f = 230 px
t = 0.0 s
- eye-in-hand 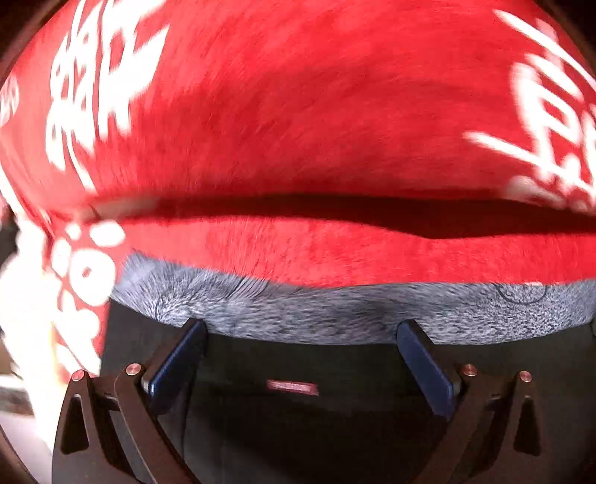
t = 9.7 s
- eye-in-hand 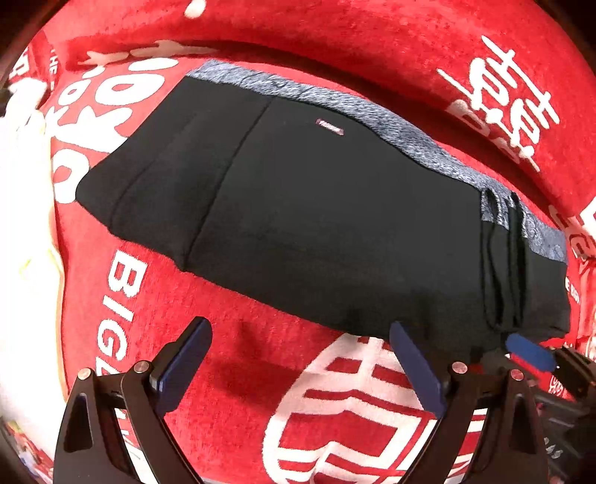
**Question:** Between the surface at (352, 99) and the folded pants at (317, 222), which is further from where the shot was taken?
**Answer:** surface at (352, 99)

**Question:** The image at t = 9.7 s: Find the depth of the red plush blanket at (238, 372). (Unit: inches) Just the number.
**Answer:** 5.4

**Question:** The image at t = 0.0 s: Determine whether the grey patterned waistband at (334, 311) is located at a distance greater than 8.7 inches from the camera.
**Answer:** no

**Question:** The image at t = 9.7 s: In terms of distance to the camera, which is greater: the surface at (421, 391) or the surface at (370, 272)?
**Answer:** surface at (370, 272)

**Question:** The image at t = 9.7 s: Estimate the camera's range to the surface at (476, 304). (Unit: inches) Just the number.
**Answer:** 6.0

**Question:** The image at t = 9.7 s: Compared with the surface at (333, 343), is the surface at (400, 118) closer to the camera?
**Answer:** no

